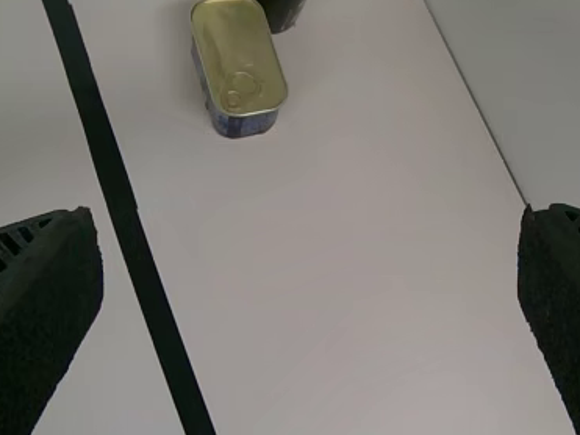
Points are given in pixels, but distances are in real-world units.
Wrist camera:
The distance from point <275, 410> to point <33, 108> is 276 millimeters.
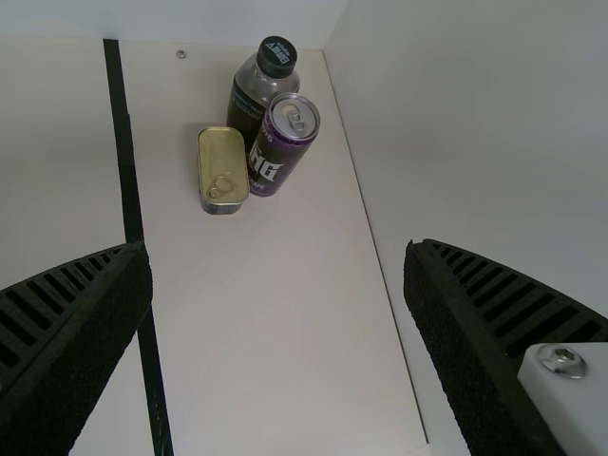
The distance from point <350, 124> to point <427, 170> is 175 millimeters.
